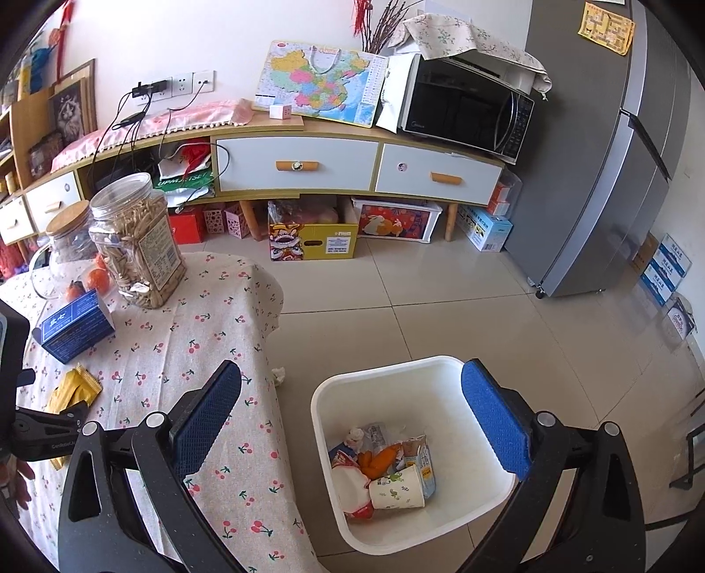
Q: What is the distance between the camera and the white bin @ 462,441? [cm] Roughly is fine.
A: 34 centimeters
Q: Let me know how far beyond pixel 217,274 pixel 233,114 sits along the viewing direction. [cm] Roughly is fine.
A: 26 centimeters
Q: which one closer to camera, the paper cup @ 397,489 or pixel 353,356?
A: the paper cup @ 397,489
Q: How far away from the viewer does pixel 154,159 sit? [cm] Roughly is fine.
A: 71 centimeters
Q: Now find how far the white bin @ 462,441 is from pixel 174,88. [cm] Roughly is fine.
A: 129 centimeters
